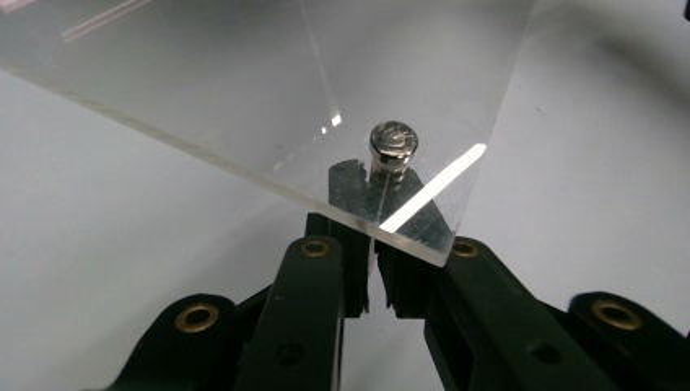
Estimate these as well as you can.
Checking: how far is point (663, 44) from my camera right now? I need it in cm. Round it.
Roughly 28 cm.

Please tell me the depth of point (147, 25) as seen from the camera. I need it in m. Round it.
About 0.16 m.

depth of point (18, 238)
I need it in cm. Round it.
About 11 cm.

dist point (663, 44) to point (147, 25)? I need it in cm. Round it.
That's roughly 37 cm.

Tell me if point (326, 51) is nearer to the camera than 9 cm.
nope

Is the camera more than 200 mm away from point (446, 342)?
nope

